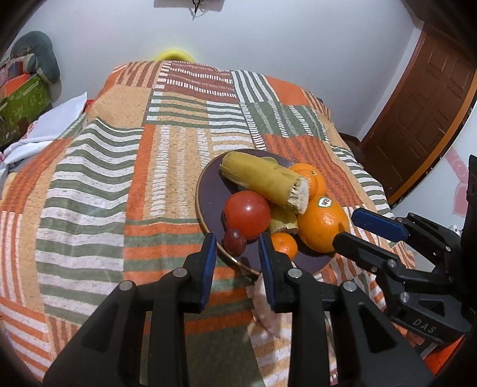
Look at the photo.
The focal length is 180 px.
Question: The dark purple plate seen at (212, 190) is where the small mandarin has to end up. Which way does it move, left or right?
Answer: Left

Question: Hey, can you tell me if the dark grape is narrower than 1 centimeter? Answer yes or no.
Answer: No

Question: What 3D move in camera directions (left/right, up/down, forward/back) takes the small mandarin seen at (285, 244) to the position of the tomato seen at (246, 214)? Report lengths in centimetres.
Answer: 3.7 centimeters to the left / 3.0 centimeters up / 0.1 centimeters back

